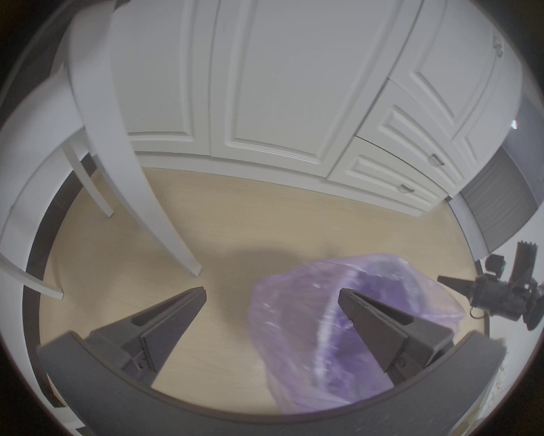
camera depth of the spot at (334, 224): 50.8 centimetres
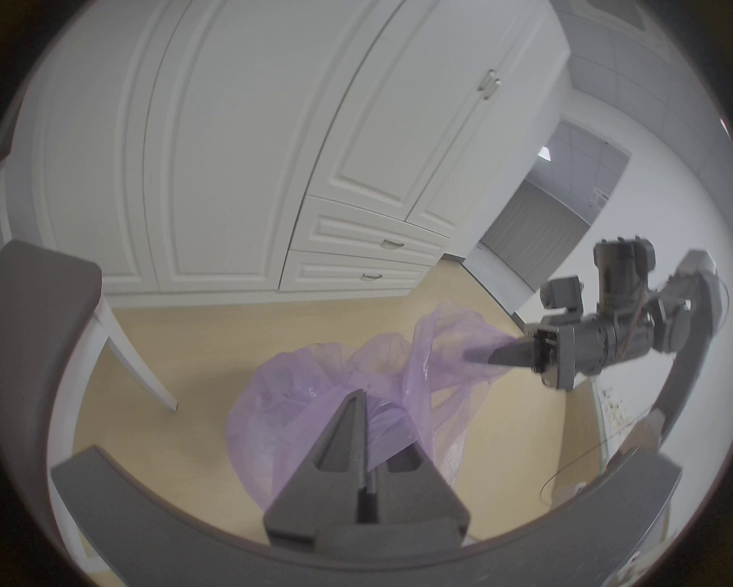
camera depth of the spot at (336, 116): 36.1 centimetres
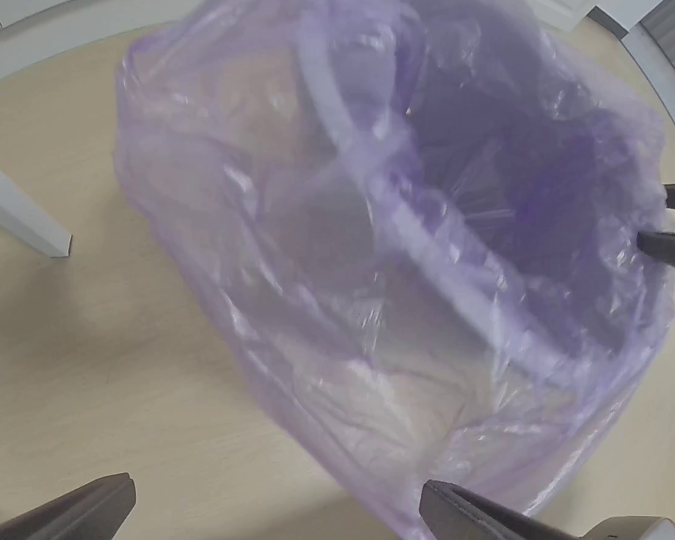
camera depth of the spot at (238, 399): 26.8 centimetres
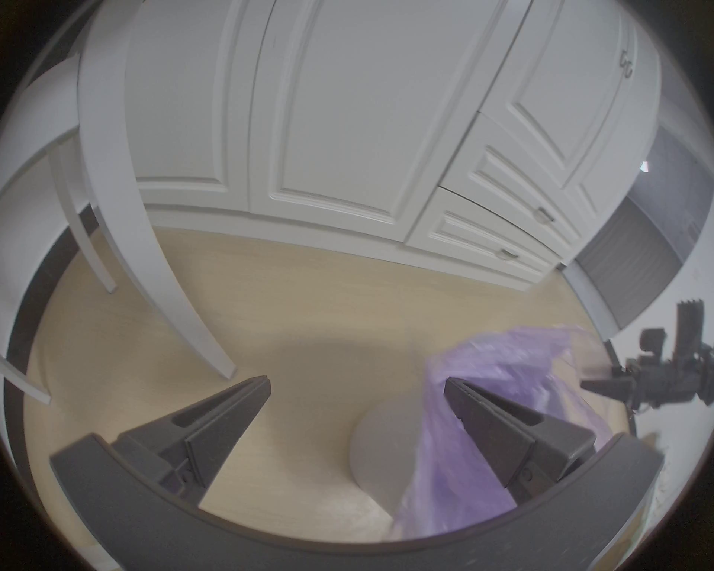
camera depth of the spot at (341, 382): 32.3 centimetres
